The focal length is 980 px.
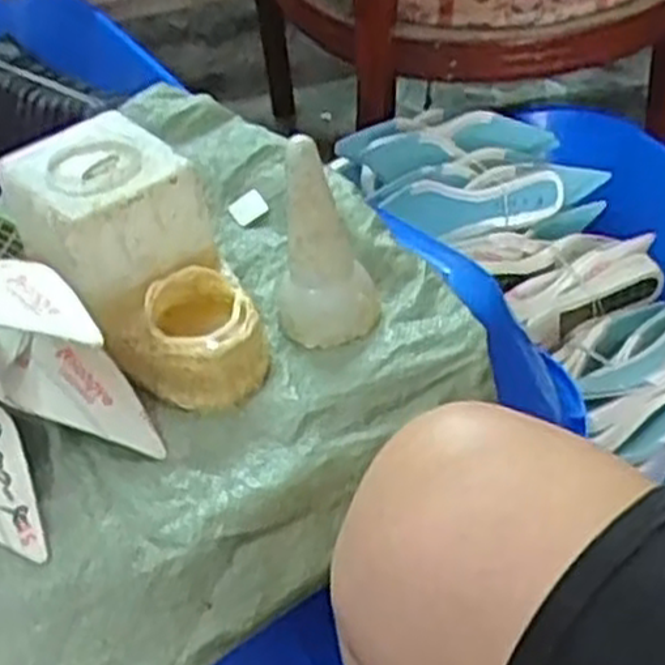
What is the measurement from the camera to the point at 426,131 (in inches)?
46.39

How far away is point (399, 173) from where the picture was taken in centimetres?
112.0

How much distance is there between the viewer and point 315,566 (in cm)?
60.3

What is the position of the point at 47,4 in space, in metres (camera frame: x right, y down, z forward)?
(-0.470, -0.541, 1.650)

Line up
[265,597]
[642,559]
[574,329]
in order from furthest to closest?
[574,329] → [265,597] → [642,559]

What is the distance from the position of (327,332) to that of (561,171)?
569mm

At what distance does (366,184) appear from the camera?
1134mm

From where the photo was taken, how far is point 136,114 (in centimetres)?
86.2

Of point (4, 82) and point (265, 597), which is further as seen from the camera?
point (4, 82)

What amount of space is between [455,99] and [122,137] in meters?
0.944

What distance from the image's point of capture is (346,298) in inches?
26.14

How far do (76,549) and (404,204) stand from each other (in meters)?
0.624

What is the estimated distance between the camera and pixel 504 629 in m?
0.437

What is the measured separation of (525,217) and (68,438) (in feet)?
2.112

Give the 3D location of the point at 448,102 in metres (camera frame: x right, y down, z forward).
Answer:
(0.184, -0.363, 1.567)

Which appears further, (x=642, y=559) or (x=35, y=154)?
(x=35, y=154)

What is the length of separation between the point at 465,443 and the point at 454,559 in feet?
0.210

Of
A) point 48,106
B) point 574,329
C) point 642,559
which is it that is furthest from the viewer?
point 48,106

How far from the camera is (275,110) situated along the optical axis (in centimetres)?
167.8

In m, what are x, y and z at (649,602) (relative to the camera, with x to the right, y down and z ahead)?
(0.140, 0.119, 0.423)

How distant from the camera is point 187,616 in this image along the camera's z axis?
22.38 inches

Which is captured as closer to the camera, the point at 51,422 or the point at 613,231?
the point at 51,422

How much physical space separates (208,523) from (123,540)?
5.1 cm
